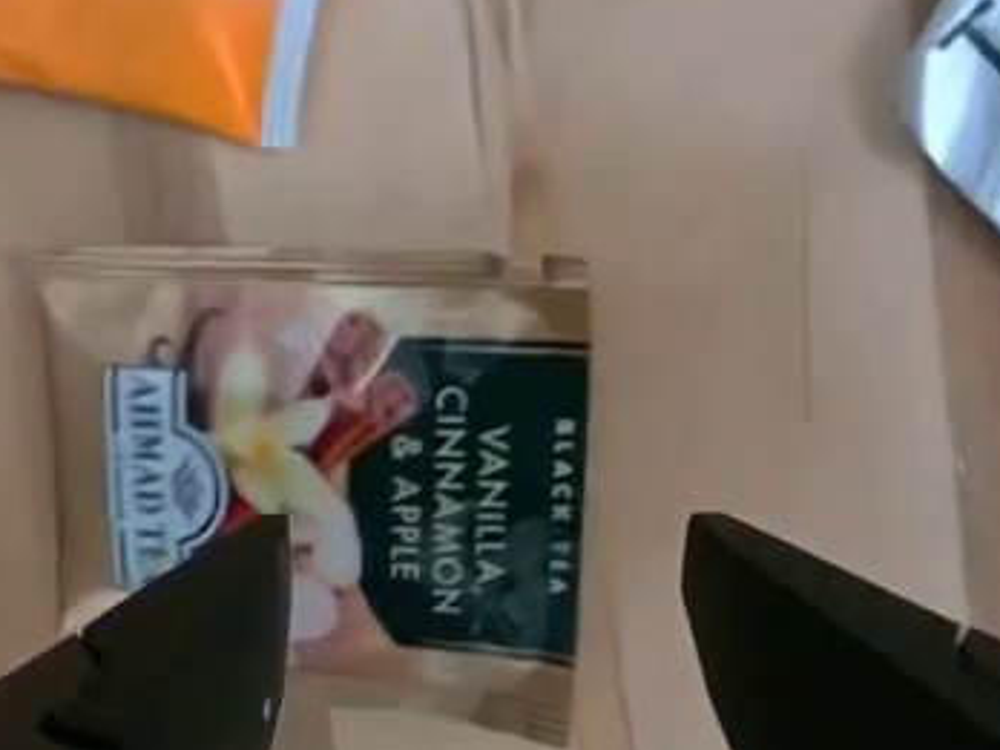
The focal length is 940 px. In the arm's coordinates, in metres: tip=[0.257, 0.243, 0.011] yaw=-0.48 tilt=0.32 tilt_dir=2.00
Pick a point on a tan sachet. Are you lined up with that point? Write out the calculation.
Tan sachet: pixel (331, 389)
Going straight down, the gripper lands at: (527, 517)
Offset right in the image: about -0.026 m
Offset up in the image: about 0.016 m
Image right, in the arm's axes = (cos(yaw), sin(yaw)) = (cos(-0.48), sin(-0.48)) = (0.887, -0.462)
Image up, in the arm's axes = (-sin(yaw), cos(yaw)) = (0.462, 0.887)
Move = offset right * image right + offset up * image up = -0.026 * (0.887, -0.462) + 0.016 * (0.462, 0.887) = (-0.016, 0.026) m
New position = tip + move = (0.257, 0.243) + (-0.016, 0.026) = (0.241, 0.269) m
Length of the move = sqrt((-0.016)^2 + 0.026^2) = 0.031 m
Lined up (within 0.02 m)? 0.031 >= 0.02, so no
